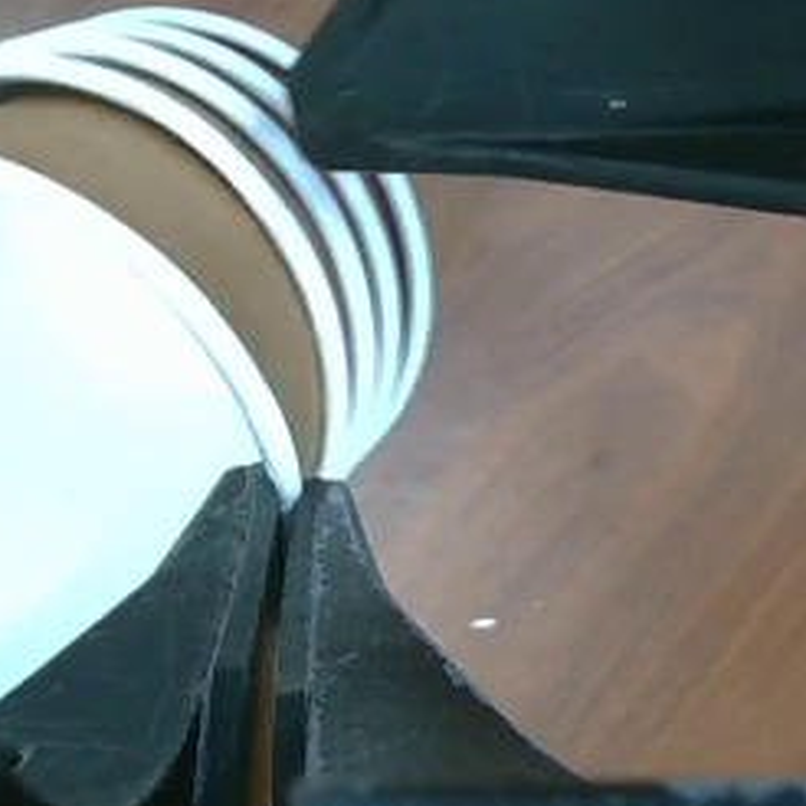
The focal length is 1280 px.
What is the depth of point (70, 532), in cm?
17.6
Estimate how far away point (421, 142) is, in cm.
14.3
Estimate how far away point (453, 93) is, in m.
0.14
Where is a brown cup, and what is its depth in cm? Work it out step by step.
Position in the image: (86, 145)
Endpoints: (5, 99), (320, 370)
Size in pixels = √((320 - 5)² + (370 - 99)²) = 416 px
Physical size ≈ 4.9 cm
Distance from the camera = focal length × physical size / size in pixels = 1280 × 4.9 / 416 = 15.1 cm
